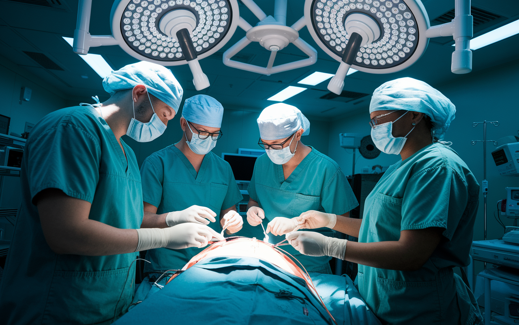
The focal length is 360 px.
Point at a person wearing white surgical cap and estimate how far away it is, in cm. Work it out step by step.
Pixel: (409, 215)
Opposite edges: (407, 323), (413, 80)
Apparent span = √((413 − 407)² + (323 − 80)²) = 243 px
True span ≈ 68.0 cm
Distance = focal length × true span / apparent span = 360 × 68.0 / 243 = 100.7 cm
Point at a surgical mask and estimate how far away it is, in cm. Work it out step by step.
Pixel: (146, 128)
Opposite edges: (126, 135), (161, 120)
Apparent span = √((161 − 126)² + (135 − 120)²) = 38 px
True span ≈ 12.0 cm
Distance = focal length × true span / apparent span = 360 × 12.0 / 38 = 113.7 cm
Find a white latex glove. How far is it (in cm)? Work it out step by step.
Pixel: (176, 237)
Opposite edges: (138, 239), (222, 236)
Apparent span = √((222 − 138)² + (239 − 236)²) = 84 px
True span ≈ 25.4 cm
Distance = focal length × true span / apparent span = 360 × 25.4 / 84 = 108.9 cm
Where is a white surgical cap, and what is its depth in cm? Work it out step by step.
Pixel: (415, 102)
Opposite edges: (376, 89), (453, 116)
Apparent span = √((453 − 376)² + (116 − 89)²) = 82 px
True span ≈ 25.5 cm
Distance = focal length × true span / apparent span = 360 × 25.5 / 82 = 112.0 cm
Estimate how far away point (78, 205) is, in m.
0.832
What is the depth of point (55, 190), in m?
0.814
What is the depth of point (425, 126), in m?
1.138
